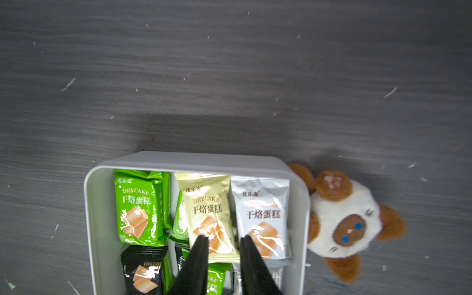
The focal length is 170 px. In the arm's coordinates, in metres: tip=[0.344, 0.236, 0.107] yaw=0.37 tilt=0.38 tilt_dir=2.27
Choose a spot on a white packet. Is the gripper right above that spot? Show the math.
White packet: at (259, 194)
Where the gripper would land: (239, 199)
Offset right in the image ≈ 0.019 m
Offset up in the image ≈ 0.004 m
Image right, in the arm's axes = (cos(yaw), sin(yaw)) = (cos(0.37), sin(0.37)) = (0.932, 0.362)
Image up, in the arm's axes = (-sin(yaw), cos(yaw)) = (-0.362, 0.932)
Move = offset right × image right + offset up × image up = 0.019 × (0.932, 0.362) + 0.004 × (-0.362, 0.932) = (0.016, 0.011) m
Target = tip + move = (0.344, 0.236) + (0.016, 0.011) = (0.360, 0.247) m
Distance to move = √(0.016² + 0.011²) = 0.019 m
Lined up (within 0.02 m)? 0.019 < 0.02, so yes
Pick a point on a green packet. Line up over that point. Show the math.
Green packet: at (138, 191)
Where the gripper would land: (239, 199)
Offset right in the image ≈ -0.097 m
Offset up in the image ≈ 0.004 m
Image right, in the arm's axes = (cos(yaw), sin(yaw)) = (cos(0.37), sin(0.37)) = (0.932, 0.362)
Image up, in the arm's axes = (-sin(yaw), cos(yaw)) = (-0.362, 0.932)
Move = offset right × image right + offset up × image up = -0.097 × (0.932, 0.362) + 0.004 × (-0.362, 0.932) = (-0.092, -0.031) m
Target = tip + move = (0.344, 0.236) + (-0.092, -0.031) = (0.252, 0.205) m
Distance to move = √((-0.092)² + (-0.031)²) = 0.097 m
Already lined up (within 0.02 m)? 0.097 ≥ 0.02, so no
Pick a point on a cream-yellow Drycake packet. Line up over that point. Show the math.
Cream-yellow Drycake packet: at (205, 188)
Where the gripper would land: (239, 199)
Offset right in the image ≈ -0.031 m
Offset up in the image ≈ 0.008 m
Image right, in the arm's axes = (cos(yaw), sin(yaw)) = (cos(0.37), sin(0.37)) = (0.932, 0.362)
Image up, in the arm's axes = (-sin(yaw), cos(yaw)) = (-0.362, 0.932)
Move = offset right × image right + offset up × image up = -0.031 × (0.932, 0.362) + 0.008 × (-0.362, 0.932) = (-0.032, -0.004) m
Target = tip + move = (0.344, 0.236) + (-0.032, -0.004) = (0.312, 0.232) m
Distance to move = √((-0.032)² + (-0.004)²) = 0.032 m
Already lined up (within 0.02 m)? 0.032 ≥ 0.02, so no
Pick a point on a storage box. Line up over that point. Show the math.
Storage box: at (105, 246)
Where the gripper would land: (239, 199)
Offset right in the image ≈ -0.121 m
Offset up in the image ≈ -0.041 m
Image right, in the arm's axes = (cos(yaw), sin(yaw)) = (cos(0.37), sin(0.37)) = (0.932, 0.362)
Image up, in the arm's axes = (-sin(yaw), cos(yaw)) = (-0.362, 0.932)
Move = offset right × image right + offset up × image up = -0.121 × (0.932, 0.362) + (-0.041) × (-0.362, 0.932) = (-0.098, -0.082) m
Target = tip + move = (0.344, 0.236) + (-0.098, -0.082) = (0.246, 0.154) m
Distance to move = √((-0.098)² + (-0.082)²) = 0.128 m
Already lined up (within 0.02 m)? 0.128 ≥ 0.02, so no
